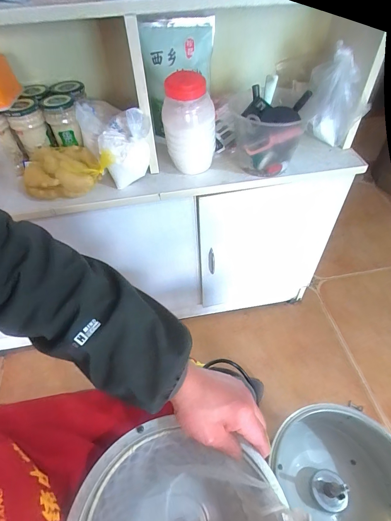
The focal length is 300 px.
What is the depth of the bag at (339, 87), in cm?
68.6
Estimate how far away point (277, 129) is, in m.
0.595
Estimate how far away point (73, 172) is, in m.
0.608
